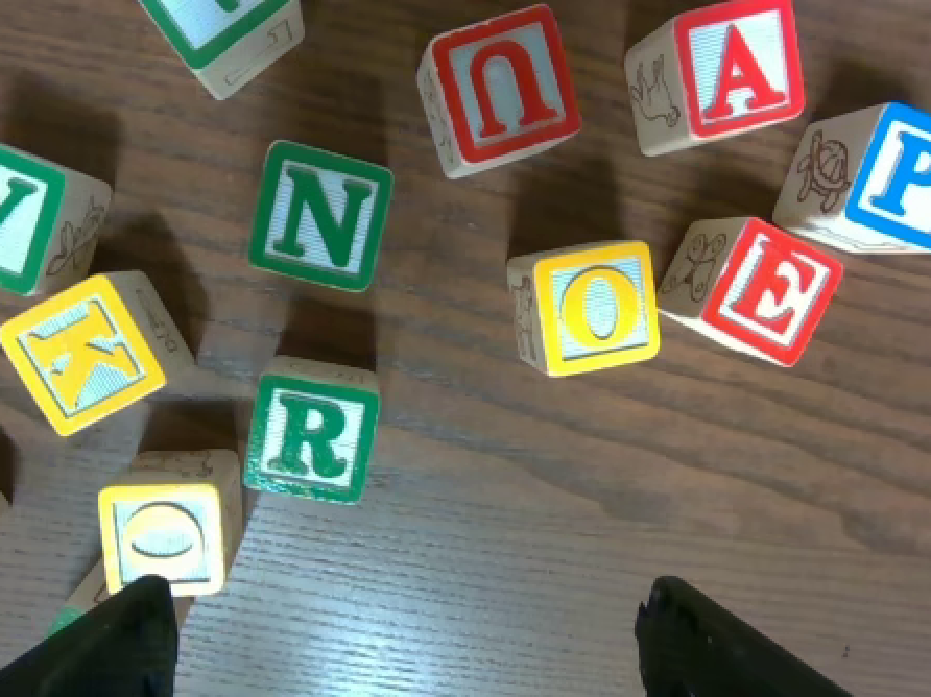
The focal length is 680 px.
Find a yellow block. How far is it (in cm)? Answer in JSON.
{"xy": [595, 280], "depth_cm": 16.7}
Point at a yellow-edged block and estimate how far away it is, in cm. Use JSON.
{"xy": [170, 508], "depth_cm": 16.8}
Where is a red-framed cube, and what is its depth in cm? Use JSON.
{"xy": [717, 86], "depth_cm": 16.1}
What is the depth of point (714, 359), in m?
0.204
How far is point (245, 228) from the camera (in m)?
0.187
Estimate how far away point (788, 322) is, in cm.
17.1
